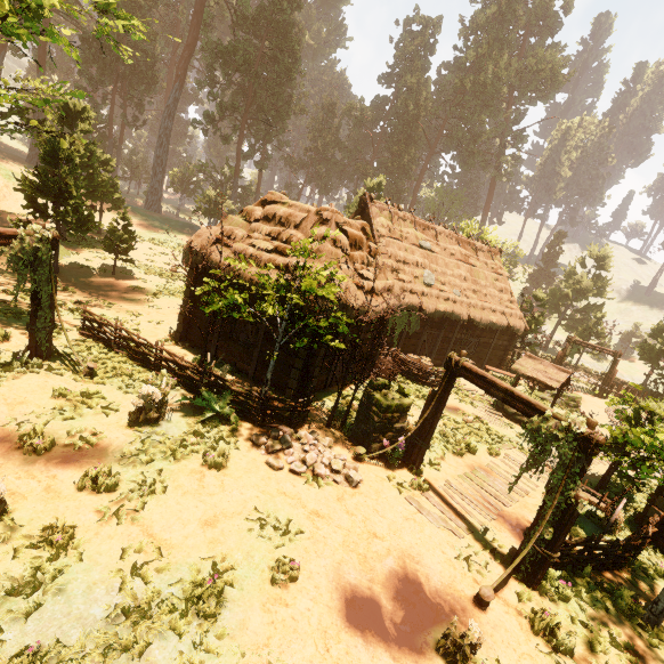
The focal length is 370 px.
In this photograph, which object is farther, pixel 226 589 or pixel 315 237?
pixel 315 237

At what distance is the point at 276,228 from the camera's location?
517 inches

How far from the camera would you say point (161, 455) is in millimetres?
8158

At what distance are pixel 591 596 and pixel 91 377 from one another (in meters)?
13.4

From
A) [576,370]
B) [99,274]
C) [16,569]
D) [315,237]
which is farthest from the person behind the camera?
[576,370]

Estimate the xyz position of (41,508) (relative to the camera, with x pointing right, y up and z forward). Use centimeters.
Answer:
(-488, -297, 620)

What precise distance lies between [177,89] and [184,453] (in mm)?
45199

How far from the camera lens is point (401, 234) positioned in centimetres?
2030

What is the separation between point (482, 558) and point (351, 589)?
3404 millimetres

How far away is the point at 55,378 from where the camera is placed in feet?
32.6

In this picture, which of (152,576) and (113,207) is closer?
(152,576)

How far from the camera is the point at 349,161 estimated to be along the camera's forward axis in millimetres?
57771

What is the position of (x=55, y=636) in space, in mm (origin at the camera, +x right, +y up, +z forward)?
(-3402, -3747, 4504)

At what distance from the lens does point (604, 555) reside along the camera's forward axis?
8346 millimetres

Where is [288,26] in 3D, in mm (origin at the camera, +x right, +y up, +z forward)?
(-4821, 33826, 41158)

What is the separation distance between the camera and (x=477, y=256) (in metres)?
24.2

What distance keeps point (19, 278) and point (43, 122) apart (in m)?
21.1

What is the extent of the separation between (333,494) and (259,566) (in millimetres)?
2638

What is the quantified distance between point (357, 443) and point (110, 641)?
23.7 feet

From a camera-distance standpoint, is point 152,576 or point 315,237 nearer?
point 152,576

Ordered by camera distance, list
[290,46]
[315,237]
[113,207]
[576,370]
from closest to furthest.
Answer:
[315,237] < [113,207] < [576,370] < [290,46]

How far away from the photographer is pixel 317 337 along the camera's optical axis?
39.2ft

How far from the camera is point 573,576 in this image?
8.05 m
